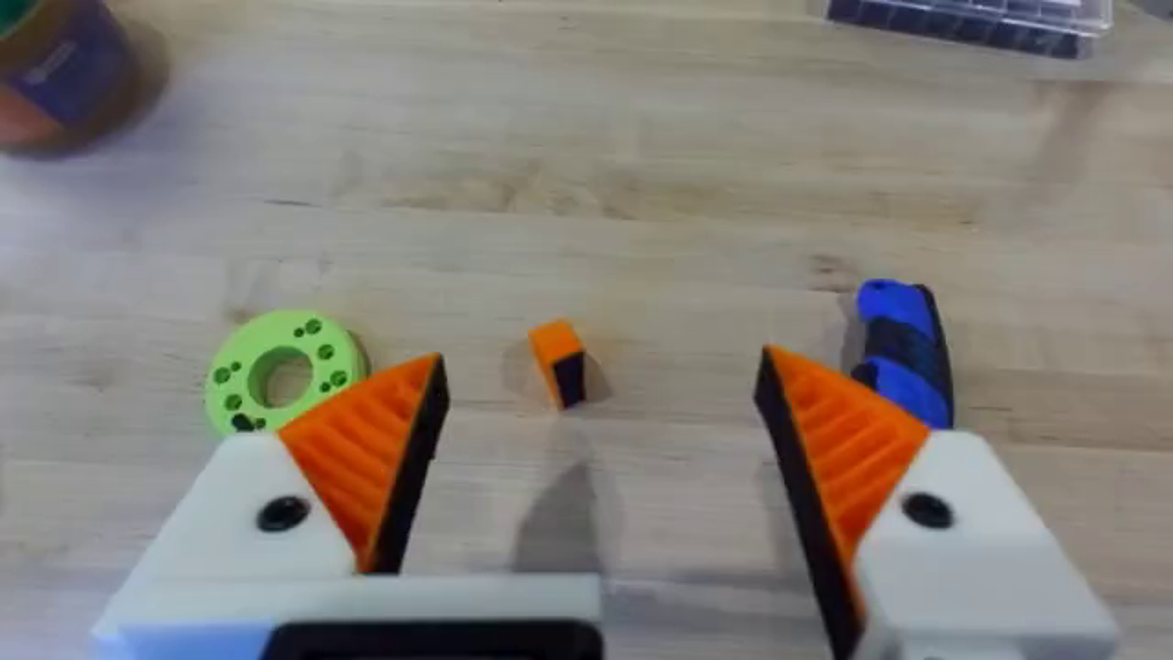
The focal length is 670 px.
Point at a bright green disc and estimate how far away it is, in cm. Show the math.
Location: (286, 336)
Edge pixels: (205, 409), (342, 327)
Size in pixels = √((342 - 205)² + (409 - 327)²) = 160 px
Physical size ≈ 8.9 cm
Distance from the camera = focal length · physical size / size in pixels = 670 · 8.9 / 160 = 37.3 cm
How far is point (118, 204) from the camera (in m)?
0.463
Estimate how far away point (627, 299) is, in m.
0.436
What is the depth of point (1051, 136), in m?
0.481
